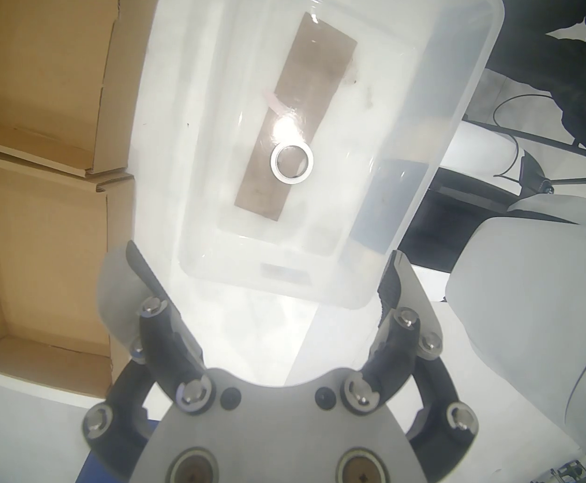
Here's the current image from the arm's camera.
Question: Looking at this photo, is the spot at <135, 306> or the spot at <177, 115> farther from where the picture was taken?
Answer: the spot at <177, 115>

Question: Which is the more distant of the spot at <266, 253> and the spot at <449, 419>?
Answer: the spot at <266, 253>

Question: what depth is the spot at <269, 47> at
Answer in inches.
Answer: 8.9 inches

Question: How far does the camera sit from the spot at <131, 391>? Answer in inches.
Answer: 2.8 inches

Question: How far does the spot at <331, 388> lie from the point of view of this shot? Answer in inches.
Answer: 2.4 inches

Question: What's the 3D distance the spot at <131, 391> to the spot at <266, 253>? Answer in inches.
Answer: 9.6 inches

Question: Compute the norm of the vector from the spot at <449, 419> to the spot at <135, 306>. Answer in inches.
Answer: 4.5 inches

